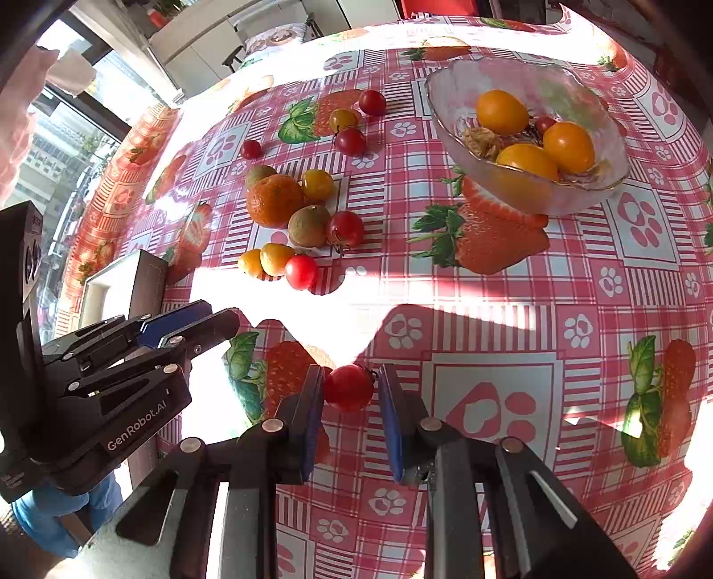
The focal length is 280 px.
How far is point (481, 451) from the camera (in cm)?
6.5
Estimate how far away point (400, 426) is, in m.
0.08
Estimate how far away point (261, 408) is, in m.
0.16
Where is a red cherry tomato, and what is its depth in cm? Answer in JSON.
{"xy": [349, 387], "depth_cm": 11.4}
